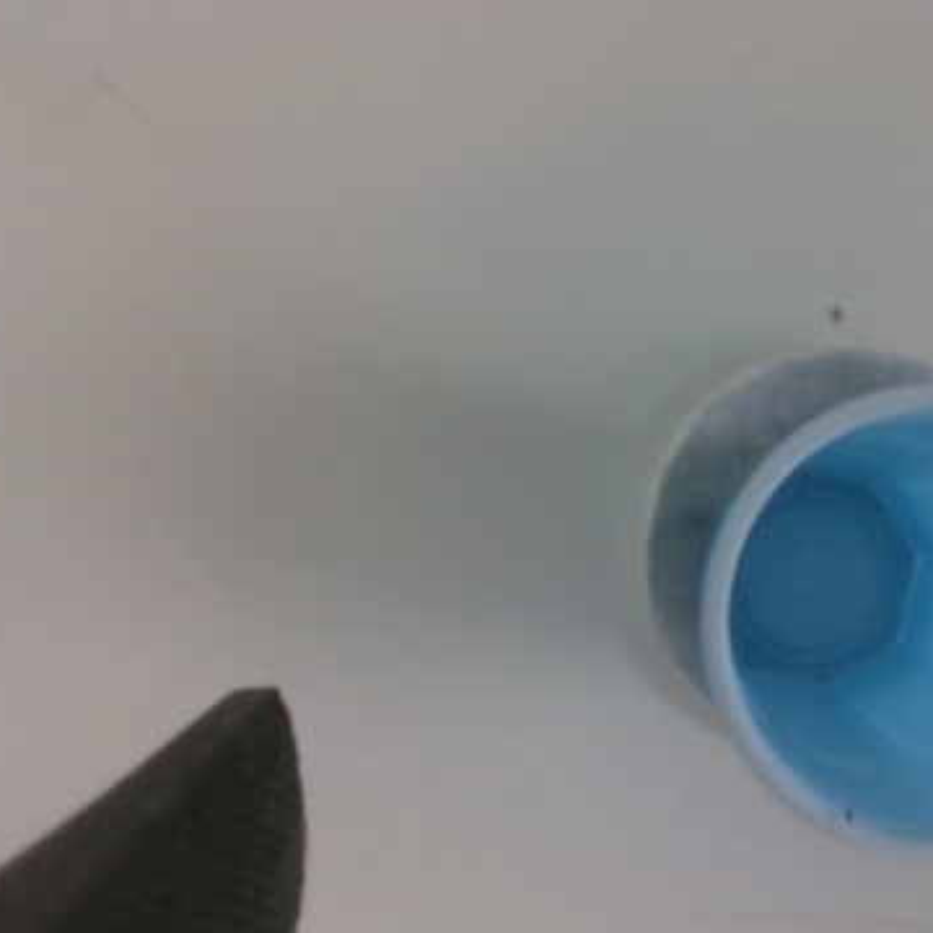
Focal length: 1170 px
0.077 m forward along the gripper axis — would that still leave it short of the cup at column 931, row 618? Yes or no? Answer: yes
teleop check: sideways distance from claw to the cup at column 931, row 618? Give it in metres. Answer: It comes to 0.063 m right.
